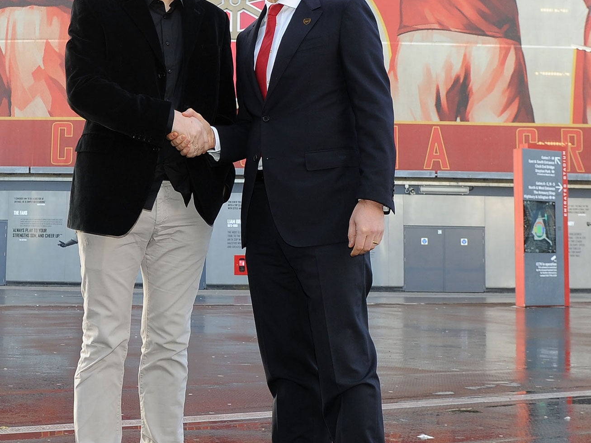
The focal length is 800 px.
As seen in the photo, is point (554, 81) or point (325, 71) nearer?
point (325, 71)

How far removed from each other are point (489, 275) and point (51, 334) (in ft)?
55.5

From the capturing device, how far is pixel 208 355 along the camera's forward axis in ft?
22.9

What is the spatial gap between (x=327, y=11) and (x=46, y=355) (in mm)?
5089

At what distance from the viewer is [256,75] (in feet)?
8.62

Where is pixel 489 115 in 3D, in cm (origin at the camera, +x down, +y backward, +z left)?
(-310, -2348, -567)

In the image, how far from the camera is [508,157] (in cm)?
2344

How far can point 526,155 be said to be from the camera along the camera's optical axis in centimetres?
1512

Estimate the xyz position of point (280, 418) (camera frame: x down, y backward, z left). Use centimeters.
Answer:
(63, -254, 5)

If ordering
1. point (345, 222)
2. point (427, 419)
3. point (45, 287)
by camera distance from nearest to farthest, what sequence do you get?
point (345, 222)
point (427, 419)
point (45, 287)

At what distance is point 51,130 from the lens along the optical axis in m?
22.9

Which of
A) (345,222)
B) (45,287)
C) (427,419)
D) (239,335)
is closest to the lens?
(345,222)

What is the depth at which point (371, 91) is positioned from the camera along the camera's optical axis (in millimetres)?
2408

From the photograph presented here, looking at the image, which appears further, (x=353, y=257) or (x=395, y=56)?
(x=395, y=56)

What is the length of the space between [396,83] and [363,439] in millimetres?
21721

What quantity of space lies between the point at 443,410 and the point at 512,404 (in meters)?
0.49

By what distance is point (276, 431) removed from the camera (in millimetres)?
2546

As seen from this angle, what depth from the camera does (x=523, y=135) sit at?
23.6 metres

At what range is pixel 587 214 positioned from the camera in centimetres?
2377

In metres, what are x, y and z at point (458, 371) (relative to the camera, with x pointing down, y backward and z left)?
(1.15, -6.14, -1.24)

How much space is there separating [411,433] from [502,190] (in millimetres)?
20567

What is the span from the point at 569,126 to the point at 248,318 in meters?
15.8

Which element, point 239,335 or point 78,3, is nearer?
point 78,3
